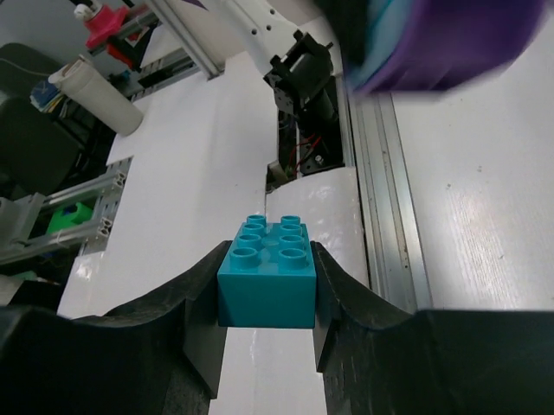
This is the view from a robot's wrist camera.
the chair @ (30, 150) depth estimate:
166.9 centimeters
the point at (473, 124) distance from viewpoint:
44.1 centimeters
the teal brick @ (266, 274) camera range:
10.7 centimeters
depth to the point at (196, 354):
8.4 centimeters
